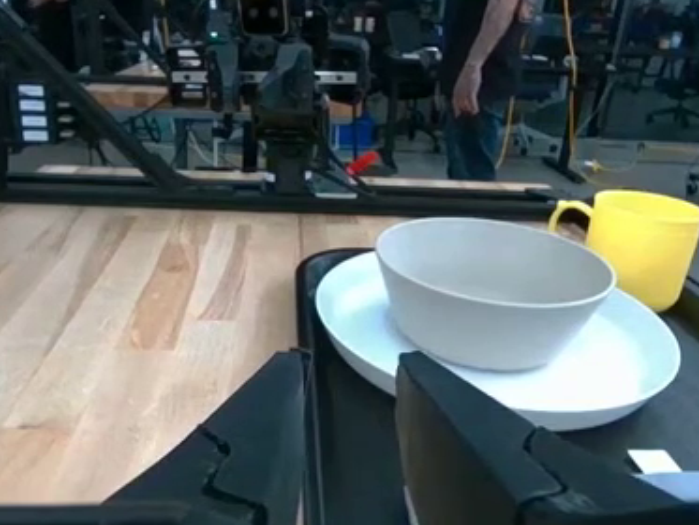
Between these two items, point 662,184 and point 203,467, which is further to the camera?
point 662,184

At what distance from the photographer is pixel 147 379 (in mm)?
394

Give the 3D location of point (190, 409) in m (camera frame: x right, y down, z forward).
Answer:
(-0.099, 0.091, 0.369)

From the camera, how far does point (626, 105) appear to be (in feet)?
15.270

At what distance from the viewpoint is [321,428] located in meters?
0.357

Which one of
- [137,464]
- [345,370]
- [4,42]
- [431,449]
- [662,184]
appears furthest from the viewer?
[662,184]

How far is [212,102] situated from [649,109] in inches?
189.93

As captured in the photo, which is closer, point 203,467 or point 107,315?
point 203,467

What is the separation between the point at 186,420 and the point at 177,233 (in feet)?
1.077

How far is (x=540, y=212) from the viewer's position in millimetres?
781

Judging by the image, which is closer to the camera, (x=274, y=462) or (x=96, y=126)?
(x=274, y=462)

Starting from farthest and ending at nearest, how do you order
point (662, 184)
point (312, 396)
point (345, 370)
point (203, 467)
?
point (662, 184), point (345, 370), point (312, 396), point (203, 467)

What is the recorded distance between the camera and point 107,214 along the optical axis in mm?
688

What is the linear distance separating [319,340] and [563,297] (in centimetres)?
19.0

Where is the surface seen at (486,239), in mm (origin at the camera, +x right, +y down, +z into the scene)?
(115, -19, 528)

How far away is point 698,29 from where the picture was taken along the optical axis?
443.3 centimetres

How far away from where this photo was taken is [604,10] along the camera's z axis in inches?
168.74

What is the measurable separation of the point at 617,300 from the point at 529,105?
4388mm

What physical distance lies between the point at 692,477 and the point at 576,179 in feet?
13.347

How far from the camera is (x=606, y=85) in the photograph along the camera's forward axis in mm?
4470

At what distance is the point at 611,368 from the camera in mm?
439

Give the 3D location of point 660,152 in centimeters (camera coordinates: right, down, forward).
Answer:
(242.9, -85.6, 497.1)

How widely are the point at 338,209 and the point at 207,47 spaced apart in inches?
10.71
